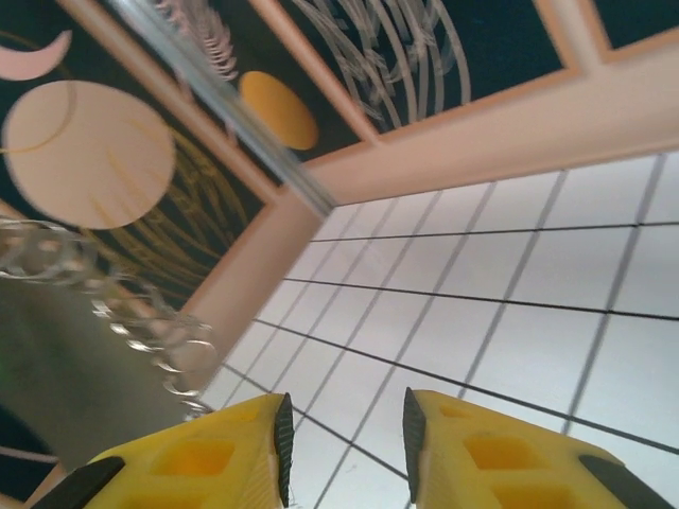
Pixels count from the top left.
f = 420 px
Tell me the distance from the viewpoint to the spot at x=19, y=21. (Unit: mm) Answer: roughly 659 millimeters
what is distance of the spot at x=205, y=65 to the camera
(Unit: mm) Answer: roughly 791 millimeters
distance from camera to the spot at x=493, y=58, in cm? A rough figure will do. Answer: roughly 48 centimeters
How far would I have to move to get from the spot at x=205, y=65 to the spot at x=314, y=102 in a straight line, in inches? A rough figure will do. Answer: roughly 10 inches
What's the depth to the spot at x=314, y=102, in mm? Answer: roughly 718 millimeters
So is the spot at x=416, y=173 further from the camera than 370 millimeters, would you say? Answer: yes
